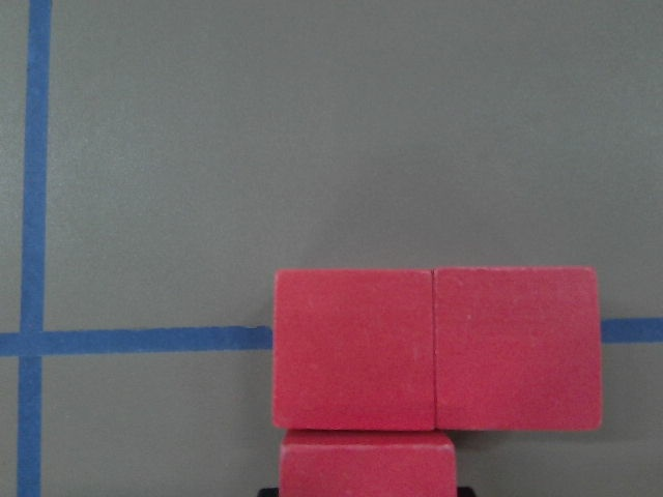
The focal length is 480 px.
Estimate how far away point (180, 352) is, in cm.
19.9
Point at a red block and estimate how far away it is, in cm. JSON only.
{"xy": [519, 328], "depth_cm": 15.1}
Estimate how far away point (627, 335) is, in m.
0.196
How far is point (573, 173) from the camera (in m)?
0.203
